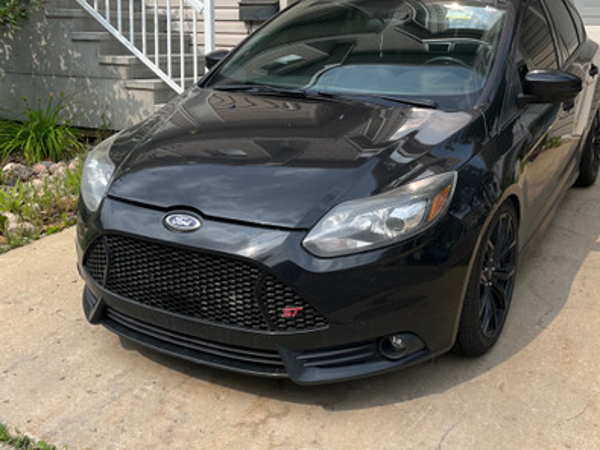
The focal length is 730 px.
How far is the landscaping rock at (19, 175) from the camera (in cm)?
552.0
